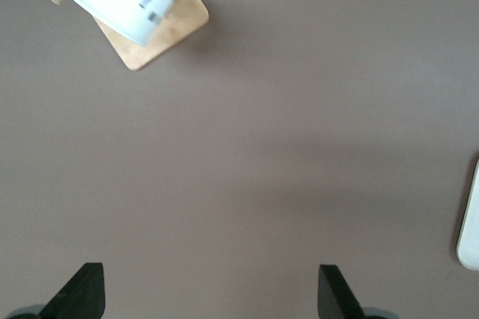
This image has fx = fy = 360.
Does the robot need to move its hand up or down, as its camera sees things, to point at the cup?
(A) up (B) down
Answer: A
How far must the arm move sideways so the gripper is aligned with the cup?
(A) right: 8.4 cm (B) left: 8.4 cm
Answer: B
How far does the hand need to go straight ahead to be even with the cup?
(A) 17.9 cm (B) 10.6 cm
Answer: A
